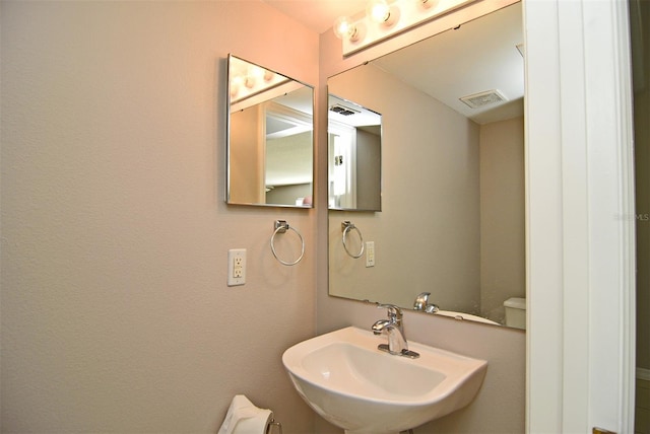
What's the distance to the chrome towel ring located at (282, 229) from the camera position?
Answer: ~1671 mm.
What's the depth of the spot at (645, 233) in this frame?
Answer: ~859 mm.
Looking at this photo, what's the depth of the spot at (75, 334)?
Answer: ~1197 mm.
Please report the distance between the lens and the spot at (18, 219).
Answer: ~1123 mm.
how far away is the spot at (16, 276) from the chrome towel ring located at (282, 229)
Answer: ~890 mm.
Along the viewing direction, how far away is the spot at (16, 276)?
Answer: ~1118 mm.
